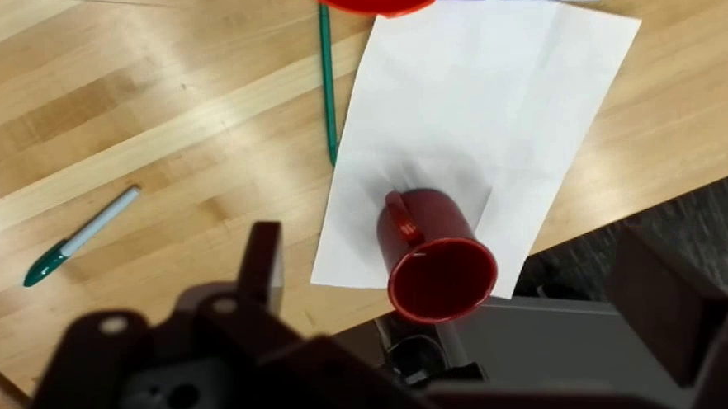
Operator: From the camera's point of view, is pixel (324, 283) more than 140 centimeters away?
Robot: No.
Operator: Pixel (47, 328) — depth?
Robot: Approximately 55.4 centimeters.
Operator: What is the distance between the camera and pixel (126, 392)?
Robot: Approximately 9.5 centimeters.
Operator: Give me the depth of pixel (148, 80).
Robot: Approximately 44.1 centimeters.
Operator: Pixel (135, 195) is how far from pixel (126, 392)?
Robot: Approximately 42.0 centimeters.
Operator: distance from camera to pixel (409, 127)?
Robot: Approximately 50.3 centimeters.
